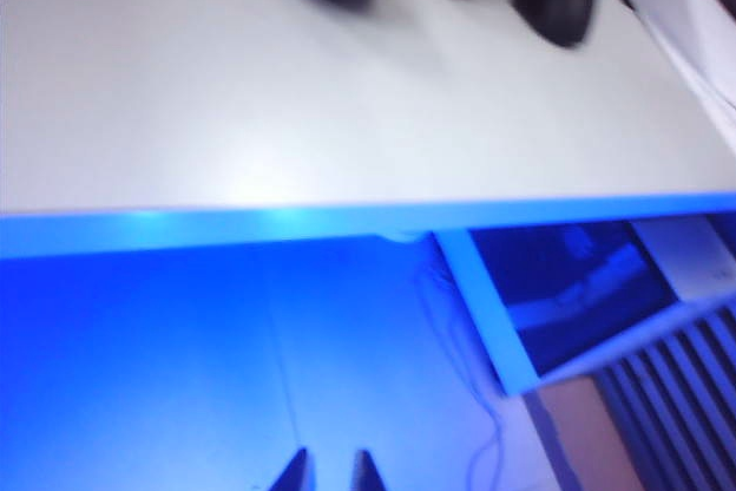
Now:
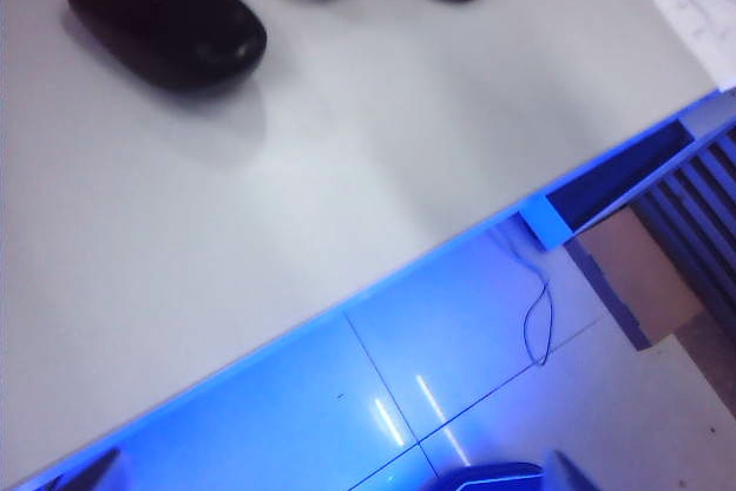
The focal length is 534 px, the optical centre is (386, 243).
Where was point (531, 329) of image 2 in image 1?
[475, 475]
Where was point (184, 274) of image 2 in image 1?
[285, 118]
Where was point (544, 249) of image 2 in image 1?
[504, 394]
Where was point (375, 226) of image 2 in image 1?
[468, 160]
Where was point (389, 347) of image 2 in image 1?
[326, 448]
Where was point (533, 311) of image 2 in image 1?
[481, 455]
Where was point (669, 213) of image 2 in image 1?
[627, 391]
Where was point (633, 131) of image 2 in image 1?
[691, 190]
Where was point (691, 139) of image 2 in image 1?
[676, 301]
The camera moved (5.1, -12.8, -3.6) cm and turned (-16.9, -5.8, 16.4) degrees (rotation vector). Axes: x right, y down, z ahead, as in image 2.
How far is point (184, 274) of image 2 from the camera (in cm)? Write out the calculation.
Same point in image 1: (285, 118)
Lens distortion: small
With the camera's turn undone = (285, 118) rotated by (16.9, 5.8, -16.4) degrees = (274, -29)
Disparity in y = -29 - 274 = -303 px
Pixels from centre = -29 - 243 = -272 px
Depth = (focal length × move down - pixels from centre × move ahead) / disparity = (534 × (-12.8) - (-272) × (-3.6)) / (-303) = (-6835.2 - 979.2) / (-303) = -7814.4 / (-303) = 25.8 cm
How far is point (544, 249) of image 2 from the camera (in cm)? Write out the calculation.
Same point in image 1: (504, 394)
Lens distortion: small
With the camera's turn undone = (504, 394) rotated by (16.9, 5.8, -16.4) degrees = (573, 190)
Disparity in y = 190 - 249 = -59 px
Pixels from centre = 190 - 243 = -53 px
Depth = (focal length × move down - pixels from centre × move ahead) / disparity = (534 × (-12.8) - (-53) × (-3.6)) / (-59) = (-6835.2 - 190.8) / (-59) = -7026 / (-59) = 119.1 cm
